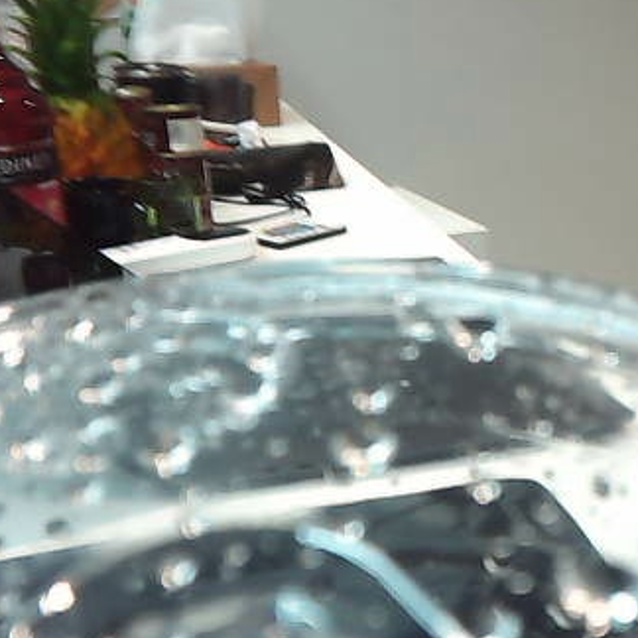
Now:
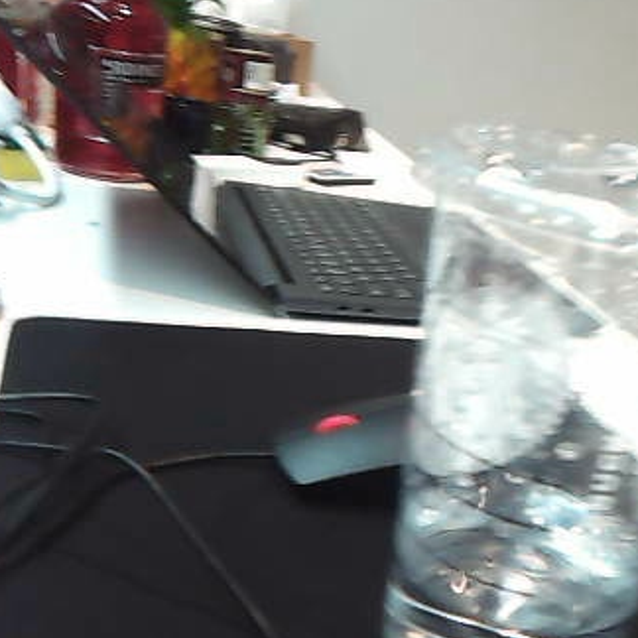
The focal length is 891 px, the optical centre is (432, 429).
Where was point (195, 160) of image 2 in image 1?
[111, 257]
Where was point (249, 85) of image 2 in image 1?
[176, 148]
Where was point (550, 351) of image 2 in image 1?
out of view
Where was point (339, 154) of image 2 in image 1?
[306, 197]
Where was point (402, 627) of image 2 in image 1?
out of view
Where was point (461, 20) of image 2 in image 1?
[442, 7]
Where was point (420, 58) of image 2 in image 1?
[404, 55]
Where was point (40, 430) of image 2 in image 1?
out of view
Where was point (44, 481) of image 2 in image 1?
out of view
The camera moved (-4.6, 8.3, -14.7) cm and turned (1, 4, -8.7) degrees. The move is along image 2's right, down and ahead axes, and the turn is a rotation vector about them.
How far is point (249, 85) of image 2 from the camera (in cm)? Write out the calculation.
Same point in image 1: (176, 148)
Lens distortion: small
Corrected for the turn = (176, 148) rotated by (-1, -4, 8.7) degrees = (155, 119)
Shift in x = 155 - 249 = -94 px
Pixels from centre = 155 - 432 = -277 px
Depth = (focal length * move right - pixels from centre * move ahead) / shift = (891 * (-4.6) - (-277) * (-14.7)) / (-94) = (-4098.6 - 4071.9) / (-94) = -8170.5 / (-94) = 86.9 cm
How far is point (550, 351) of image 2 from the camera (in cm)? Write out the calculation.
Same point in image 1: out of view, so can't triangulate
Estimated depth ~ 18.9 cm
